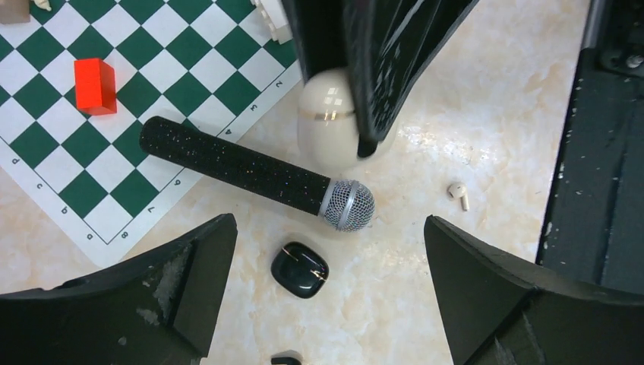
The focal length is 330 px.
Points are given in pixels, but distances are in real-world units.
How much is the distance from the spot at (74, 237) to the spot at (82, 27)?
8.9 inches
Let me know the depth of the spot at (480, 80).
14.2 inches
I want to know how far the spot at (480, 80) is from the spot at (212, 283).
13.9 inches
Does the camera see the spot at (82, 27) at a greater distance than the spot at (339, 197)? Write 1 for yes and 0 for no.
1
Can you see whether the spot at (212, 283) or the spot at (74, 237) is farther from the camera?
the spot at (74, 237)
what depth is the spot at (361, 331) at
13.0 inches
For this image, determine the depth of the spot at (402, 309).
13.2 inches
